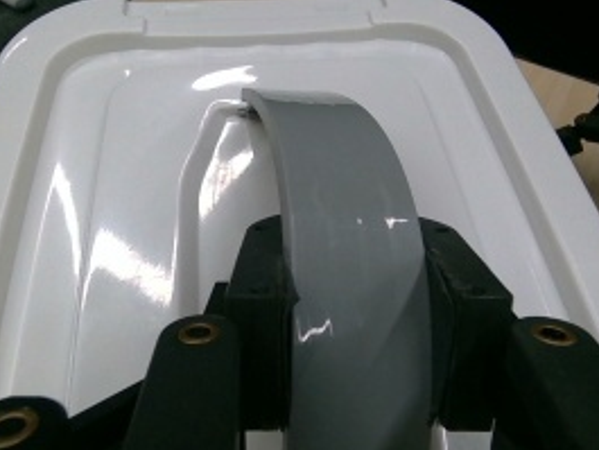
Operator: How far from the camera would you say point column 385, row 444 is? Report lengths in cm.
Robot: ~8 cm.
Operator: Straight-line distance, point column 66, row 227 to point column 385, row 444? Report lengths in cm.
Robot: ~16 cm.
Operator: From where this photo was taken, how far away is the handle at column 349, row 222? Report lengths in cm.
Robot: ~9 cm.
Operator: Work out how far point column 233, row 229 is from the camera's viewpoint. Report lengths in cm.
Robot: ~20 cm.
Operator: Need to know how much deeper point column 227, row 64 is than point column 141, row 197. Report lengths in cm.
Robot: ~4 cm.
Operator: Say the depth of the glossy lid at column 100, row 222. Report lengths in cm.
Robot: ~20 cm.
Operator: Distance of point column 161, row 197 from the lens? Report lengths in cm.
Robot: ~20 cm.
Operator: What distance separates point column 66, row 227 from the camera? Report lengths in cm.
Robot: ~19 cm.
